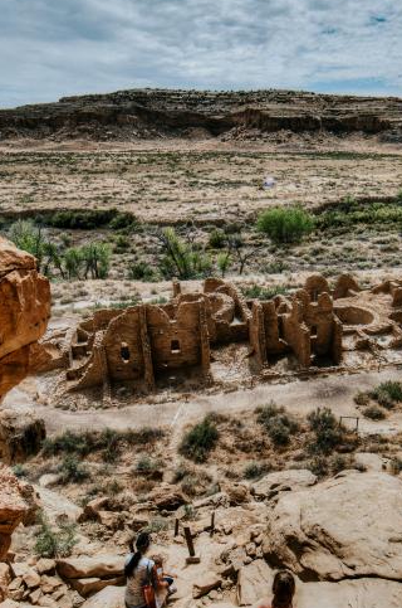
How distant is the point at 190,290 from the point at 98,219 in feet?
94.1

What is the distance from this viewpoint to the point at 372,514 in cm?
908

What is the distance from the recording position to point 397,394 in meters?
19.7

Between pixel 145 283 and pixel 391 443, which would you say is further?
pixel 145 283

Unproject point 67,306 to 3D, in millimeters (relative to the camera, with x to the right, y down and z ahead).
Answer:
(-7768, 291, 32317)

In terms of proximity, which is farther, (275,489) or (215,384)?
(215,384)

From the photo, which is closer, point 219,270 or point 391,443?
point 391,443

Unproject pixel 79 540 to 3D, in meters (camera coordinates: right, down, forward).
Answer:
(-2.85, 5.59, 12.23)

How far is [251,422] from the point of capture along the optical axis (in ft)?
62.7

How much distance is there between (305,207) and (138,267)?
26.2m

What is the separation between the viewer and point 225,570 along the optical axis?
9.70 m

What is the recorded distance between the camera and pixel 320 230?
5276 cm

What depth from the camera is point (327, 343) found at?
23.4 metres

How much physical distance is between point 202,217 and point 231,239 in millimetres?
8787

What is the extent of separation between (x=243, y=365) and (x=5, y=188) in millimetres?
58923

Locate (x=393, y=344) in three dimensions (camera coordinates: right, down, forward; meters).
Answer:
(9.13, 1.91, 24.20)

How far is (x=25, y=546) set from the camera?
11.7m

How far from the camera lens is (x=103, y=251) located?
1609 inches

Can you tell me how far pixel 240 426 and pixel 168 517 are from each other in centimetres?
599

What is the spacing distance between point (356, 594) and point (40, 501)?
9665mm

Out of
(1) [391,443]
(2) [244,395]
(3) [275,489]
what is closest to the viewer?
(3) [275,489]

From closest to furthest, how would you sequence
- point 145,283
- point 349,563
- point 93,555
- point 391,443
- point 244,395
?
point 349,563, point 93,555, point 391,443, point 244,395, point 145,283

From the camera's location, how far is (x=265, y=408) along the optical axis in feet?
64.5
